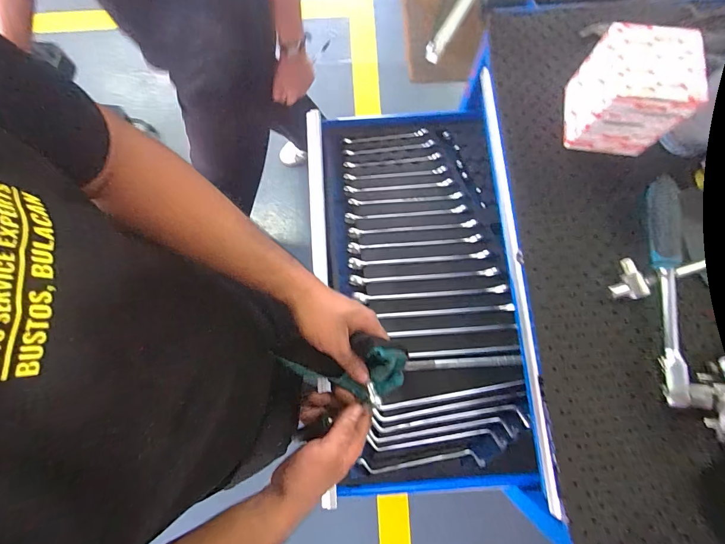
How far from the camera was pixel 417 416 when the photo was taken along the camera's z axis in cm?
53.5

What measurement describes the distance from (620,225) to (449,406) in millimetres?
329

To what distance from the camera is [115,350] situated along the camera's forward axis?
530 millimetres

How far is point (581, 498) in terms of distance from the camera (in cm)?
37.1

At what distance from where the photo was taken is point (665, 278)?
38.7cm

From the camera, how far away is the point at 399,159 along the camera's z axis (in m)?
0.631

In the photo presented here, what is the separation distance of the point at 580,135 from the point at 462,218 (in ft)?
0.679

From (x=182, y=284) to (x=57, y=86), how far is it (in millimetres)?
358

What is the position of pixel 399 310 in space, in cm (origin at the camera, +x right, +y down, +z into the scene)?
(5.8, 6.1, 56.8)

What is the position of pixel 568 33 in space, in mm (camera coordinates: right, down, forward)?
(279, -323, 492)

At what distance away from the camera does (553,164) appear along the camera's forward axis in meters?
0.458

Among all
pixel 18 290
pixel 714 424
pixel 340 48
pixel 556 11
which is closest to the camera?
pixel 18 290

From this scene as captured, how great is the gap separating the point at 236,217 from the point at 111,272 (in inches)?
11.85

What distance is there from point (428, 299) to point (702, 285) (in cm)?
32.7

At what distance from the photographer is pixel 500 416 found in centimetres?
53.6

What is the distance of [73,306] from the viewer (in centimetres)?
52.1

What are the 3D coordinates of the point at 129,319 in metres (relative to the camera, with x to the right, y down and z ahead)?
(-0.354, 0.072, 0.551)

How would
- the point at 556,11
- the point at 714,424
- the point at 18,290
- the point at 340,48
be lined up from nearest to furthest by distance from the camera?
1. the point at 18,290
2. the point at 714,424
3. the point at 556,11
4. the point at 340,48

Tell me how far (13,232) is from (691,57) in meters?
0.575

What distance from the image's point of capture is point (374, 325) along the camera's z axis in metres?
0.401

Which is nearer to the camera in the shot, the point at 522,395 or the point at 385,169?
the point at 522,395

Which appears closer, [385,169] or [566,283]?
[566,283]

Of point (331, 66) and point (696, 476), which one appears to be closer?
point (696, 476)
